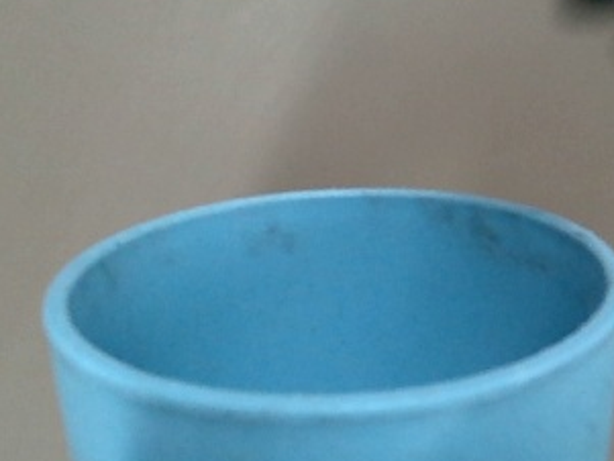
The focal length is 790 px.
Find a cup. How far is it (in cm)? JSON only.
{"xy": [337, 400], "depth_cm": 7.8}
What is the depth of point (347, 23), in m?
0.556
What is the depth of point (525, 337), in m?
0.134
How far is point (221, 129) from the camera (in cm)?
53.4
